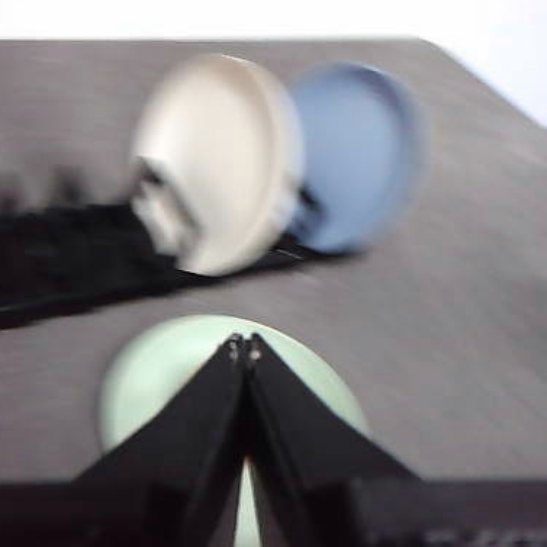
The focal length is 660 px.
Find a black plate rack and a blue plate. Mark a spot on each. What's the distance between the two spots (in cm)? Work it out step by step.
Black plate rack: pixel (45, 260), depth ≈ 58.0 cm
Blue plate: pixel (357, 150), depth ≈ 68.1 cm
Difference across the image ≈ 31.2 cm
Depth difference = 68.1 − 58.0 = 10.1 cm
Distance = √(difference across the image² + depth difference²) = √(31.2² + 10.1²) = 32.8 cm
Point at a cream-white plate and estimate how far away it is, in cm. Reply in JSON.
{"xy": [212, 157], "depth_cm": 63.6}
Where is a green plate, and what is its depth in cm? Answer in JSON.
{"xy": [145, 375], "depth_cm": 52.8}
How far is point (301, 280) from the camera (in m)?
0.674
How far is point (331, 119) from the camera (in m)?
0.705
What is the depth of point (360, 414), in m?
0.564
